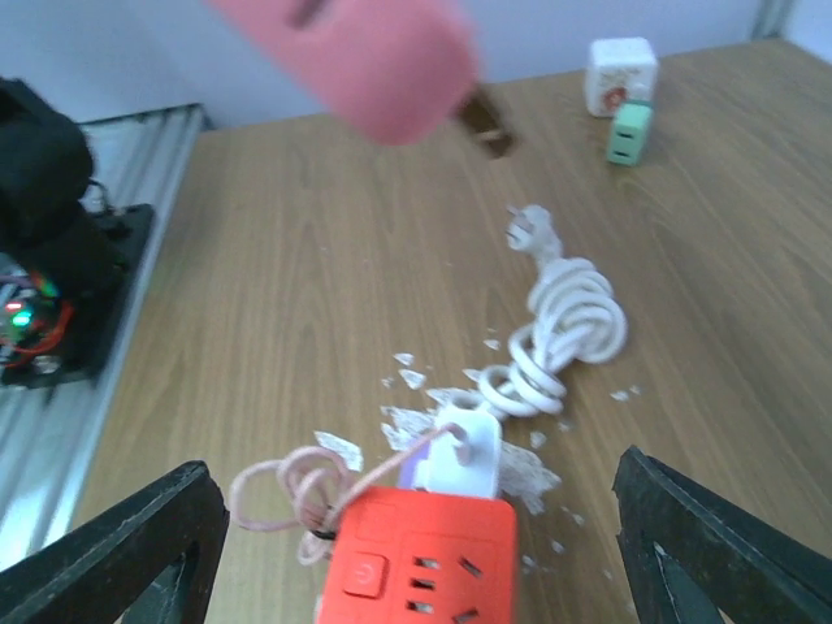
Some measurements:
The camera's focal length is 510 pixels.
1. After a quarter turn clockwise of the image, which of the green adaptor or the white plug lies closer to the left edge?
The white plug.
2. To list the white plug ahead of the green adaptor when naming things across the image from one edge to the other, which edge, right or left, do you begin at?
Left.
3. Suppose the green adaptor slid a tiny bit right within the picture. Would its on-screen distance from the red cube near (423, 567) grow?
Yes.
